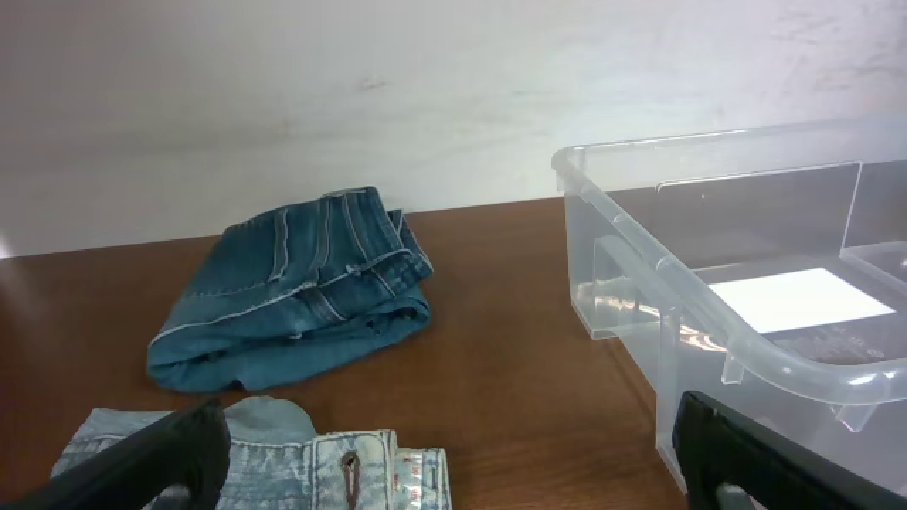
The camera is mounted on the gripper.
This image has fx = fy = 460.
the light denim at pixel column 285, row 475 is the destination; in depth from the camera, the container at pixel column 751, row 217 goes closer
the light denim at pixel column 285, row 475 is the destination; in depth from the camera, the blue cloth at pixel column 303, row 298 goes closer
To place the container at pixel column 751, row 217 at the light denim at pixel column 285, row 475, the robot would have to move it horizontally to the left in the image.
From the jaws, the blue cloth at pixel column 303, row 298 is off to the left as seen in the photo.
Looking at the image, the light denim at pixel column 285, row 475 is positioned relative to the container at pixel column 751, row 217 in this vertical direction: down.
